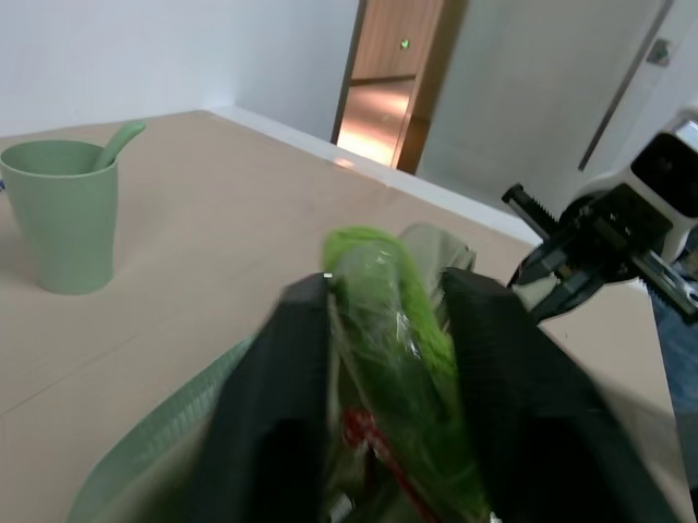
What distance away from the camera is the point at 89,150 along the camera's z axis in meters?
0.317

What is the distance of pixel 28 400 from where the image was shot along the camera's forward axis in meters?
0.252

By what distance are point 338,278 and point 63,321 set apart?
0.300 metres

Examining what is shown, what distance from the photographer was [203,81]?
797 millimetres

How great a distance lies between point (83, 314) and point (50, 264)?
43 millimetres

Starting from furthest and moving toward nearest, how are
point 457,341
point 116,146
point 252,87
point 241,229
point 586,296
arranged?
1. point 252,87
2. point 241,229
3. point 116,146
4. point 586,296
5. point 457,341

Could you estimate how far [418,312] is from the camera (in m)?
0.092

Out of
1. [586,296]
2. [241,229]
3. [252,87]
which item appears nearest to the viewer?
[586,296]

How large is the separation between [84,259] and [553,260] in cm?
32.6

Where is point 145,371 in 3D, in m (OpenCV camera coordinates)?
(-0.138, 0.073, 0.289)

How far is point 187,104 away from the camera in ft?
2.587

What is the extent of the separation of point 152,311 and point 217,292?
0.185 feet

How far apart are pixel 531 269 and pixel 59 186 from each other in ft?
0.979

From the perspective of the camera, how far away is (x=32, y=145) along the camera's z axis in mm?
302

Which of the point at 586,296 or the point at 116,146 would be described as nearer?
the point at 586,296

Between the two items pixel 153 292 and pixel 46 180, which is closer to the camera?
pixel 46 180

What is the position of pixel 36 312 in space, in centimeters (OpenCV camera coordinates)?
(-23.0, 3.6, 31.3)

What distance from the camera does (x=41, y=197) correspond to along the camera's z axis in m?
0.278

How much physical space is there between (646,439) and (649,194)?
233 mm

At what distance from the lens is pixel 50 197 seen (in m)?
0.280

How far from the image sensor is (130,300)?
346 millimetres

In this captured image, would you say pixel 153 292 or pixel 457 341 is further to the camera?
pixel 153 292

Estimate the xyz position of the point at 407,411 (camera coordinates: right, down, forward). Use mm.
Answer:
(11, 28, 81)
